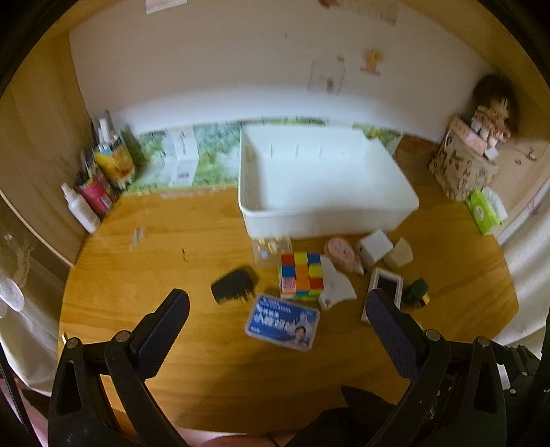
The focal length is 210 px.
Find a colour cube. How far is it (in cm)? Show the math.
Location: (300, 272)
Edges: (279, 276), (322, 276)
Size in the image = 322 - 279 = 43 px
True size ≈ 5.8 cm
Depth = focal length · true size / size in the image = 210 · 5.8 / 43 = 28.3 cm
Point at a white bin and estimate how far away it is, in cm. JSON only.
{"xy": [308, 182], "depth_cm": 44.3}
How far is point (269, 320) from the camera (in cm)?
25.3
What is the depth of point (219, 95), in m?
0.355
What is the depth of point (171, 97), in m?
0.337
